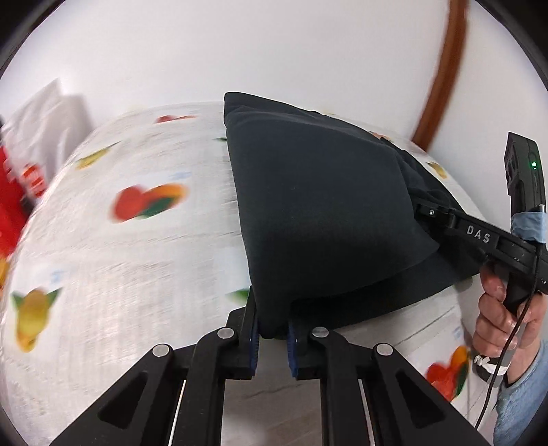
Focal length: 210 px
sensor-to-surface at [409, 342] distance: 12.8 centimetres
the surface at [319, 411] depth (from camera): 9.4 centimetres
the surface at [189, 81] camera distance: 35.6 centimetres
